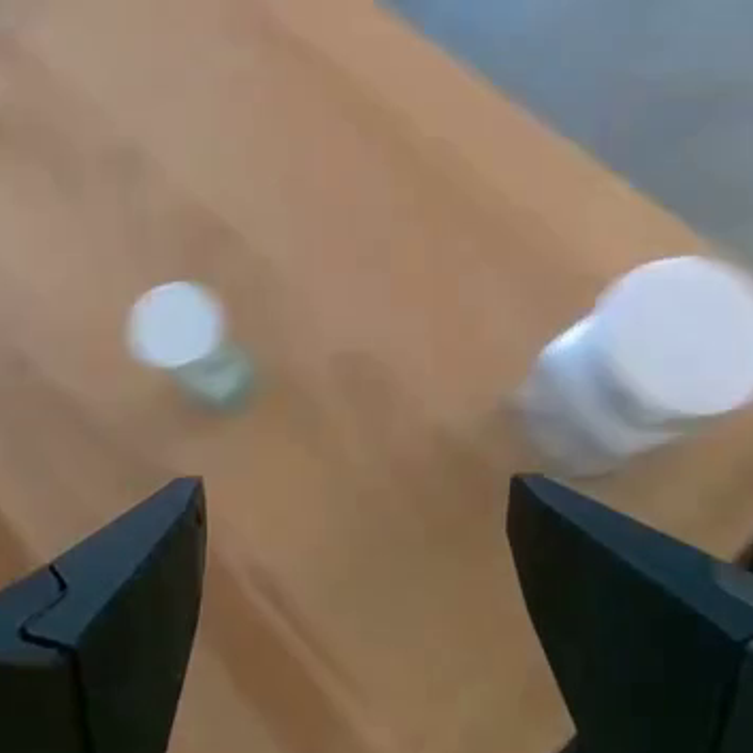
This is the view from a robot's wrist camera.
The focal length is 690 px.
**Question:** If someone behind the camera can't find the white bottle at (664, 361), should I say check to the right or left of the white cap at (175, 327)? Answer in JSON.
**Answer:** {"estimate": "right"}

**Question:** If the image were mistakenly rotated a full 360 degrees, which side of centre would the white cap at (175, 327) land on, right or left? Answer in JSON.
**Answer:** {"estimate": "left"}

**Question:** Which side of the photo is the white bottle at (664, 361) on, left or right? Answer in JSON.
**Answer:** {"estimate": "right"}

